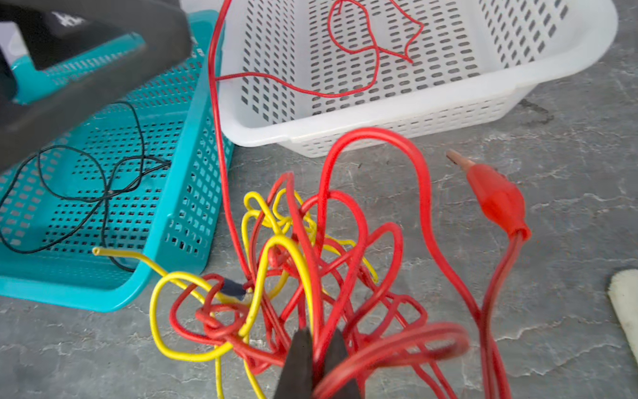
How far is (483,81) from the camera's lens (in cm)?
18.6

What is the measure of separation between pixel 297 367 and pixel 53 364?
1.315 ft

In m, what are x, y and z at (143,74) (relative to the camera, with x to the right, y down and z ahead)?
(-0.060, -0.040, 0.105)

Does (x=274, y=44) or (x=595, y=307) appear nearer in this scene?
(x=595, y=307)

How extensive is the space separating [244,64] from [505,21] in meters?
0.23

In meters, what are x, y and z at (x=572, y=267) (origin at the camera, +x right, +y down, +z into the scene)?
(0.179, 0.043, 0.235)

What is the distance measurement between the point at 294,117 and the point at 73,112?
9.57 inches

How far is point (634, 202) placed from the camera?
23.5 cm

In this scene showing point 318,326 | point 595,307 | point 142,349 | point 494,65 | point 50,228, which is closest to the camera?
point 318,326

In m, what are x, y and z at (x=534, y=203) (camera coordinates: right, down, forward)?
(0.168, 0.002, 0.254)

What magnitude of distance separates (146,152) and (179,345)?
231mm

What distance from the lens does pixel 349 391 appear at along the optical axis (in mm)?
72

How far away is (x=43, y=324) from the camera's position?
37.0 centimetres

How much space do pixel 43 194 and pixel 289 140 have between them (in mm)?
407

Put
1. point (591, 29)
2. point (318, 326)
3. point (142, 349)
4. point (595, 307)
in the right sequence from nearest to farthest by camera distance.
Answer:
point (318, 326), point (591, 29), point (595, 307), point (142, 349)

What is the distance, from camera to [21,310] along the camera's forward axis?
38.9 centimetres

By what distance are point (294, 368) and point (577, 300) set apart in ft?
0.77

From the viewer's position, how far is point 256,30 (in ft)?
0.99

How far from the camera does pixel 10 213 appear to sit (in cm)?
39.9

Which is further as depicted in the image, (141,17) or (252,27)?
(252,27)

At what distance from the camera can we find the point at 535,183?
0.848 ft

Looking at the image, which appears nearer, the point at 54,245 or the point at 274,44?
the point at 274,44

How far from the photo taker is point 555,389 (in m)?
0.22
